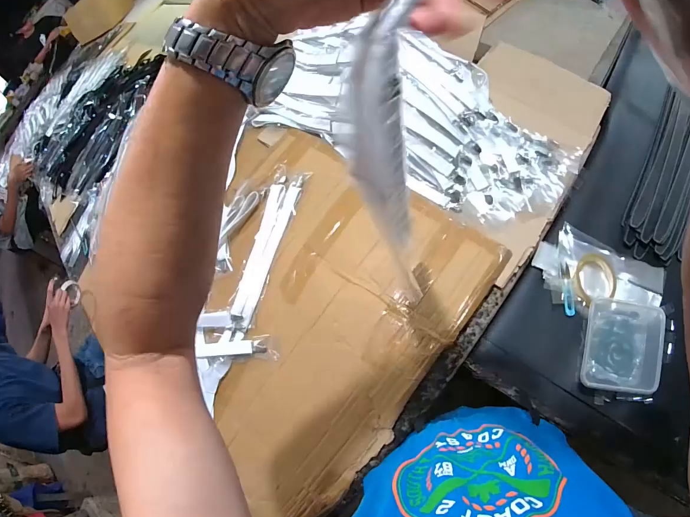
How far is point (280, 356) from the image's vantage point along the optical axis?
26.20 inches

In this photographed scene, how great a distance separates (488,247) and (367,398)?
0.34 m

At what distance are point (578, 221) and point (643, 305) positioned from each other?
0.708 feet

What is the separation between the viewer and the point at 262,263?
0.74 meters

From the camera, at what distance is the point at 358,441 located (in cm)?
58.4

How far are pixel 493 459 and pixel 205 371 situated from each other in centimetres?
58.2

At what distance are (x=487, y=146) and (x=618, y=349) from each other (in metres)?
0.47

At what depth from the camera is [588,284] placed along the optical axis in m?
0.58

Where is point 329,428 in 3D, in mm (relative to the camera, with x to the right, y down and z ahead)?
(-33, 300, 599)

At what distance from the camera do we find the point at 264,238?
30.08 inches

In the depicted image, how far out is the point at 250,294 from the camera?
0.73 meters

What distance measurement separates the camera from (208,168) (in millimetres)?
191

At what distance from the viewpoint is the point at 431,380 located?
1.964ft

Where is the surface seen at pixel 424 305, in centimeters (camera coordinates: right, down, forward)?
(13.9, 8.3, 62.6)

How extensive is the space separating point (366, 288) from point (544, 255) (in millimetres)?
349

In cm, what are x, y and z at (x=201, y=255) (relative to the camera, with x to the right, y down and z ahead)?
(-9.2, -0.2, 22.1)

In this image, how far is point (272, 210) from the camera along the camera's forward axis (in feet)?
2.55
